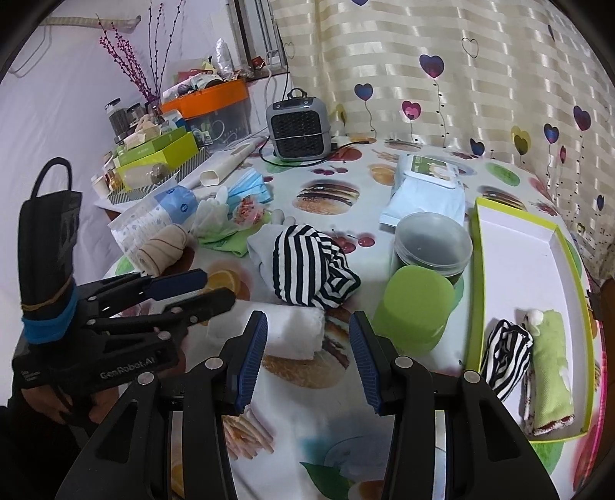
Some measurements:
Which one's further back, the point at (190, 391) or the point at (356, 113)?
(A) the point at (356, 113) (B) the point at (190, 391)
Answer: (A) the point at (356, 113)
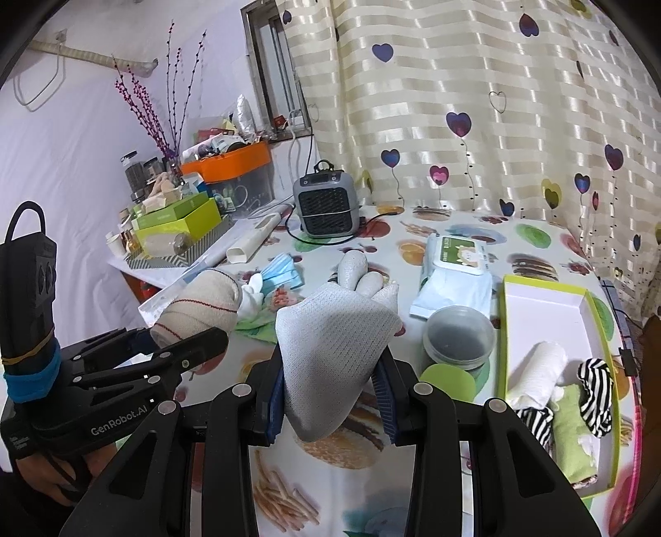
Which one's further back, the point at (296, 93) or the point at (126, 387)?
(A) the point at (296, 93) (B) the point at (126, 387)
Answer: (A) the point at (296, 93)
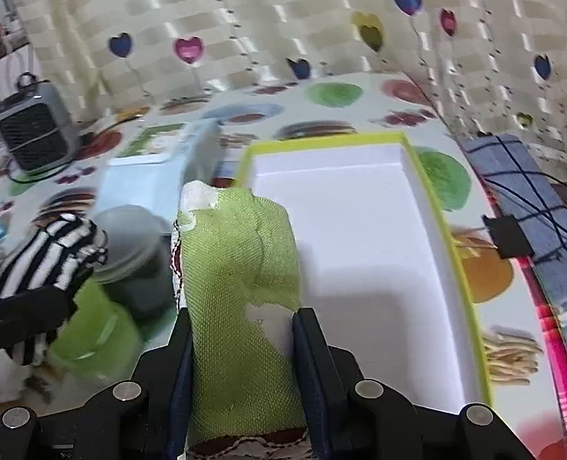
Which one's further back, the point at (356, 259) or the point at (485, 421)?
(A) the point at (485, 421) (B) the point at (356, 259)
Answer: (B) the point at (356, 259)
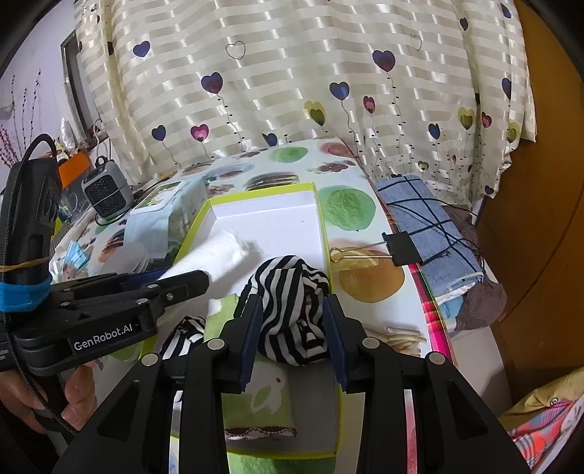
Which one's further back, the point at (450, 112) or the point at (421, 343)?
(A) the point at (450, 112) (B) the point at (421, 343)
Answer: (A) the point at (450, 112)
